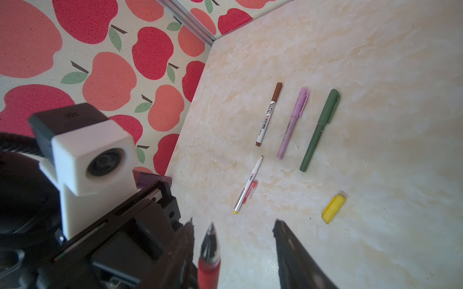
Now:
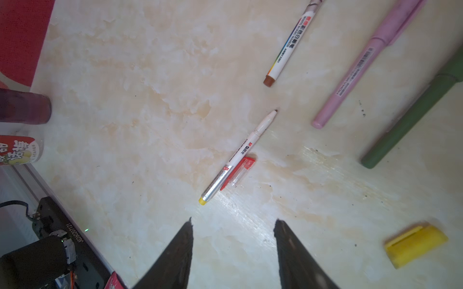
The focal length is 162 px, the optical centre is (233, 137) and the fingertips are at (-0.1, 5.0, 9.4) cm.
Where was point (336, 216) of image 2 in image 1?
[297, 203]
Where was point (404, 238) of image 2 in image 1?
[328, 205]
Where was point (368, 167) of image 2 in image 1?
[303, 171]
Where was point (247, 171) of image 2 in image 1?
[254, 190]
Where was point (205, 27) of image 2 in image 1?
[233, 129]
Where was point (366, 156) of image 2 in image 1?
[301, 166]
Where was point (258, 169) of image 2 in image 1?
[259, 187]
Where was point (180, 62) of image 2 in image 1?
[224, 146]
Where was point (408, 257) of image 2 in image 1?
[330, 215]
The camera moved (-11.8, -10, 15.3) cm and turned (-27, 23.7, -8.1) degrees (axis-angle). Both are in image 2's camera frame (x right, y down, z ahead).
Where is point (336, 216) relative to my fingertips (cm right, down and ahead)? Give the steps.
In image 1: (297, 203)
Lens distortion: small
With the camera's turn undone = (297, 203) rotated by (27, -23.7, 8.1) degrees = (221, 124)
Shift in x = 221 - 336 = -115 px
Pixels from centre = 221 - 233 = -12 px
Depth = (focal length * move right - pixels from centre * move ahead) / shift = (162 * (-11.8) - (-12) * 15.3) / (-115) = (-1911.6 - (-183.6)) / (-115) = -1728 / (-115) = 15.0 cm
Right of the camera ~ 9.5 cm
Down from the camera ~ 6.9 cm
Offset = (right, down, depth) - fingertips = (9.5, 6.9, 15.0) - (-0.1, 5.0, 9.4) = (9.6, 1.9, 5.6) cm
Between the fingers? no
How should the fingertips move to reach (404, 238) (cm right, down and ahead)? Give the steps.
In image 1: (328, 205)
Lens distortion: small
With the camera's turn undone = (328, 205) rotated by (27, -23.7, 8.1) degrees = (244, 127)
Shift in x = 244 - 404 = -160 px
Pixels from centre = 244 - 233 = 11 px
Depth = (focal length * move right - pixels from centre * move ahead) / shift = (162 * (-11.8) - 11 * 15.3) / (-160) = (-1911.6 - 168.3) / (-160) = -2079.9 / (-160) = 13.0 cm
Right of the camera ~ 13.7 cm
Down from the camera ~ 7.6 cm
Offset = (right, down, depth) - fingertips = (13.7, 7.6, 13.0) - (-0.1, 5.0, 9.4) = (13.8, 2.6, 3.6) cm
Between the fingers? no
